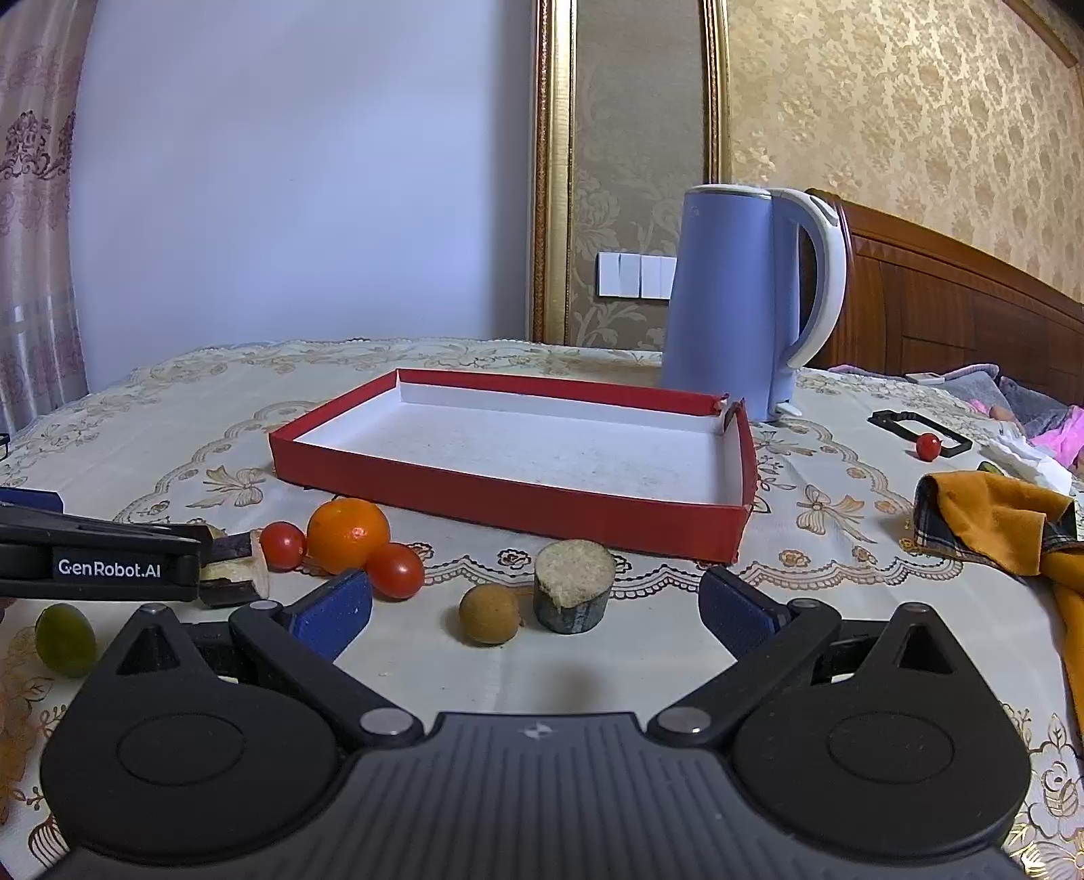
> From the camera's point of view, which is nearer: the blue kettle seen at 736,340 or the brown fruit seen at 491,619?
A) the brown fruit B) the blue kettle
A
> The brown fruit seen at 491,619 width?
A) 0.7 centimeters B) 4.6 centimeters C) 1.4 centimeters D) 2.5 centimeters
D
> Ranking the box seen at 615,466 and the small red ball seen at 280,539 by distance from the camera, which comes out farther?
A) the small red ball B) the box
B
